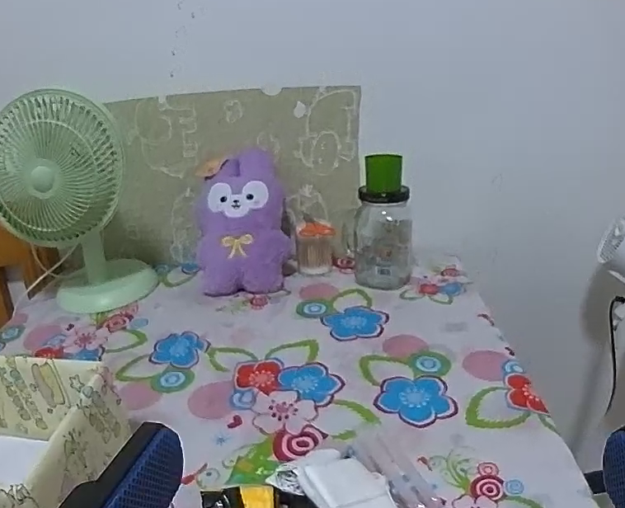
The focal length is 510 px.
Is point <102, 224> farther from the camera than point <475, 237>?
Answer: No.
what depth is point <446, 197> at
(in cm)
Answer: 82.3 cm.
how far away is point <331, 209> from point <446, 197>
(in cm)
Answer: 19.2 cm.
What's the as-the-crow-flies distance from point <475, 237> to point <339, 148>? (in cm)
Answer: 27.9 cm.
